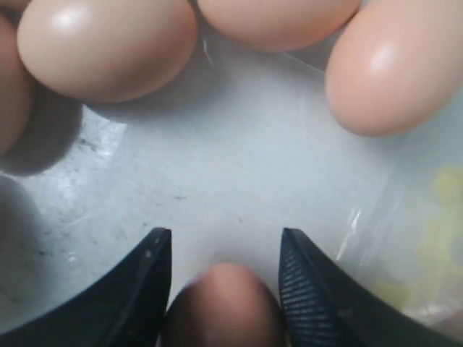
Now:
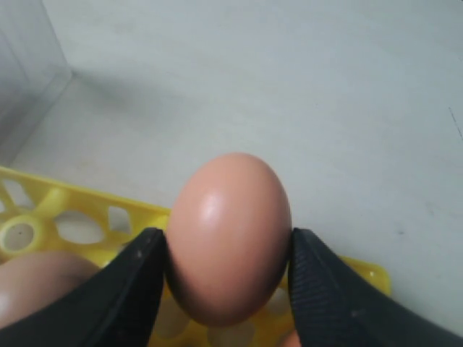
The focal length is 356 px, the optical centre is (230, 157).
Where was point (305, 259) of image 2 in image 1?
on the gripper
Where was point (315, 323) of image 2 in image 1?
on the gripper
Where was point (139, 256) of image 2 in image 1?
on the gripper
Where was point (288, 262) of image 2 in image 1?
on the gripper
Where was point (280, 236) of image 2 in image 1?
moved
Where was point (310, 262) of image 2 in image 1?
on the gripper
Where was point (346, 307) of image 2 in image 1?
on the gripper
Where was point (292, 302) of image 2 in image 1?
on the gripper
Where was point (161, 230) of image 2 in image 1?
on the gripper
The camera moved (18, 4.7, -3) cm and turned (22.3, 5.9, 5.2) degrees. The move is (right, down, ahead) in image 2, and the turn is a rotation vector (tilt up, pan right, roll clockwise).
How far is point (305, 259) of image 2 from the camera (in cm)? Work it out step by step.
Same point in image 1: it moves with the camera, so can't triangulate
Estimated depth: about 10.1 cm
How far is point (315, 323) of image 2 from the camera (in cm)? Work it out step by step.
Same point in image 1: it moves with the camera, so can't triangulate
Estimated depth: about 9.2 cm
